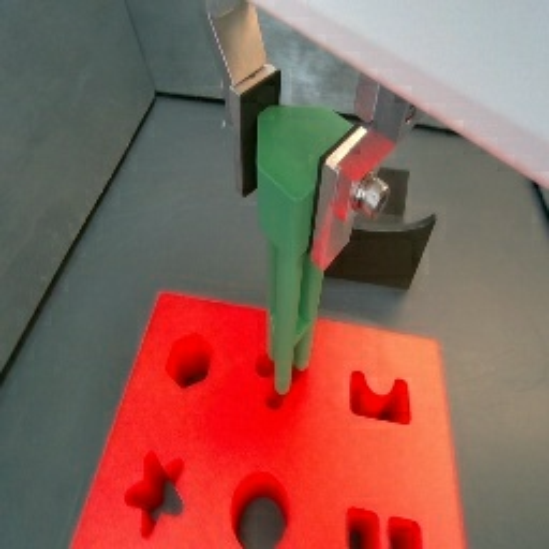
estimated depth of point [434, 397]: 9.4 in
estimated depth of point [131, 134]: 18.7 in
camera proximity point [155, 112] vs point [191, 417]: point [191, 417]
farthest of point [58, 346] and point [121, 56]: point [121, 56]
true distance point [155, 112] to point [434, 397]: 18.5 in
